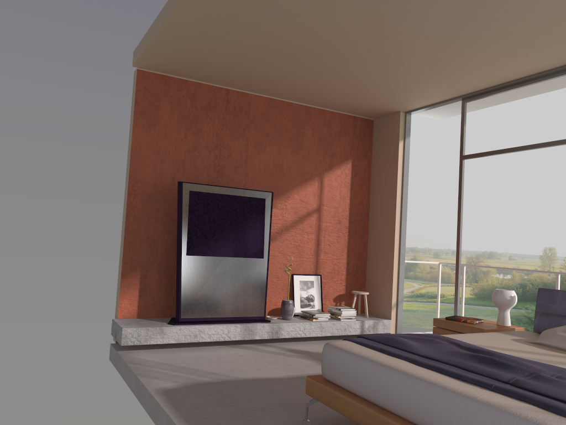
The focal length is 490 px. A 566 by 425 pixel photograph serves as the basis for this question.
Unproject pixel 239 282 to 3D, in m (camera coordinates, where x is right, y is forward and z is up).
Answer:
(-0.51, 5.74, -0.82)

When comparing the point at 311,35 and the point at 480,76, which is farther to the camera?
the point at 480,76

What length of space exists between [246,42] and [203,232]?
2.12m

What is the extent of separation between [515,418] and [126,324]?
13.5 ft

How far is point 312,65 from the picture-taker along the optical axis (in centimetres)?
530

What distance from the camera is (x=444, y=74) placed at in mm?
5350

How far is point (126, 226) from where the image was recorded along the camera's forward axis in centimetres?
559

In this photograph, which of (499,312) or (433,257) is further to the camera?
(433,257)

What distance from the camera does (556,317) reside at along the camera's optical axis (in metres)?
4.13

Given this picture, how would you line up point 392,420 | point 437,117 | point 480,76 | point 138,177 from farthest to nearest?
point 437,117, point 138,177, point 480,76, point 392,420

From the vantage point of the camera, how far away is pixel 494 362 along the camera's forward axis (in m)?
2.79

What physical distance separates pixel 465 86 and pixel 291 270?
315 cm

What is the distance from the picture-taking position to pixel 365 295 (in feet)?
22.3

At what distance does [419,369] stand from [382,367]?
8.4 inches

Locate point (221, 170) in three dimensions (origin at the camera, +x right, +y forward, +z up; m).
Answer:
(-0.77, 6.16, 0.52)

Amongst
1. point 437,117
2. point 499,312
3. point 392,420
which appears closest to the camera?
point 392,420

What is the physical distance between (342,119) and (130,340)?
13.6 feet

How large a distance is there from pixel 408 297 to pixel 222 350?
18.8 meters

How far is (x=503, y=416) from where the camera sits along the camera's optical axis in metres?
2.15

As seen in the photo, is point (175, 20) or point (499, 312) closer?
point (175, 20)

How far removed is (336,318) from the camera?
6419 millimetres

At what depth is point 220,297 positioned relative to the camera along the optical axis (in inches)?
221

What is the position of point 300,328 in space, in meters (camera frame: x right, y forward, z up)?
(0.21, 5.98, -1.42)
